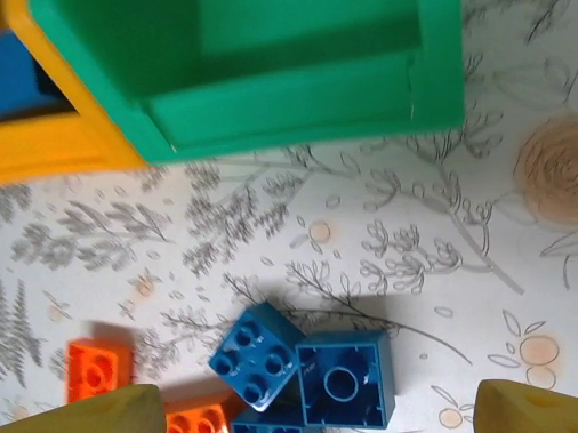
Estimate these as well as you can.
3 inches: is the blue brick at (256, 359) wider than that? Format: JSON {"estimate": false}
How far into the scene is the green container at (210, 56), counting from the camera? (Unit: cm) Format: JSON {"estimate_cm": 19.6}
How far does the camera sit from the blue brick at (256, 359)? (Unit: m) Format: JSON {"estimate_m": 0.179}
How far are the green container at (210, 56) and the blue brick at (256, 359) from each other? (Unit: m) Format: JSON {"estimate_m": 0.132}
